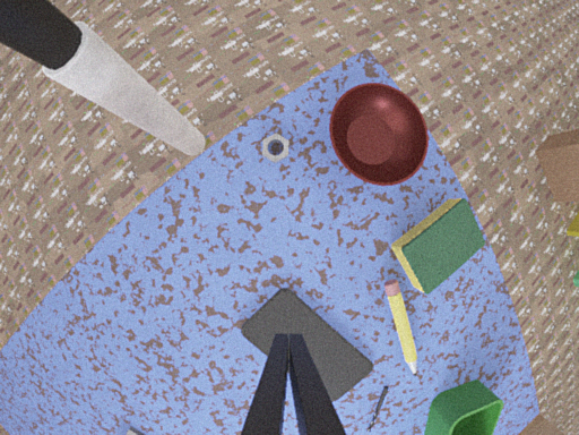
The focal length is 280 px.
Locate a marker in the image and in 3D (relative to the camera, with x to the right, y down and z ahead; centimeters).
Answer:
(402, 323), at (12.7, 12.0, 29.0)

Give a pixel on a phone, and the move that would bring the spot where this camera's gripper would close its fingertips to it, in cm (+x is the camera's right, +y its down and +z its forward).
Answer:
(319, 335), offset (3.4, 5.0, 13.2)

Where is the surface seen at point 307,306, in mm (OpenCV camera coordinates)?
(19, 94, 293)

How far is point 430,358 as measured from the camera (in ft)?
1.021

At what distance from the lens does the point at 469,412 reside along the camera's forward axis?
25.4 cm

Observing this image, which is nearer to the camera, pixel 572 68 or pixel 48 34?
pixel 48 34

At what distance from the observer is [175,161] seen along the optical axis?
3.095 feet

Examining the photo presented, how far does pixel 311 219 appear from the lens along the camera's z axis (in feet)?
0.972

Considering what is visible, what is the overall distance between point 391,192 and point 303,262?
4.85 inches

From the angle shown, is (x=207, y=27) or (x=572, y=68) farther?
(x=572, y=68)

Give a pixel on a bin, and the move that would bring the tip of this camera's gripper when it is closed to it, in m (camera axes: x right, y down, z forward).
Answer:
[463, 406], offset (0.232, 0.170, 0.109)

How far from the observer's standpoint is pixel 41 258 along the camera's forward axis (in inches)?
36.55

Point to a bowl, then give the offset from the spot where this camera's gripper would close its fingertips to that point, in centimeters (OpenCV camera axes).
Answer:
(379, 134), offset (9.9, -17.1, 12.9)

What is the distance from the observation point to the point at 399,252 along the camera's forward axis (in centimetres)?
28.0

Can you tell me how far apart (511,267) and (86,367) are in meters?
1.506

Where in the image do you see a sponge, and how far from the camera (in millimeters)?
[439,245], 269 millimeters

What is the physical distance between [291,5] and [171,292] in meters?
1.148

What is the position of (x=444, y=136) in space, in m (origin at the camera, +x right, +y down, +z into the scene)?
(0.616, -0.320, 0.983)

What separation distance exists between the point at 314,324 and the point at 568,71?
2.152 meters

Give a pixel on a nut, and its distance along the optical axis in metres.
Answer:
(269, 142), 0.279 metres

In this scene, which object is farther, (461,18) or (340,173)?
(461,18)

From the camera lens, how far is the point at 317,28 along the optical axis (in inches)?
37.11

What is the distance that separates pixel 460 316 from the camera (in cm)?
31.1
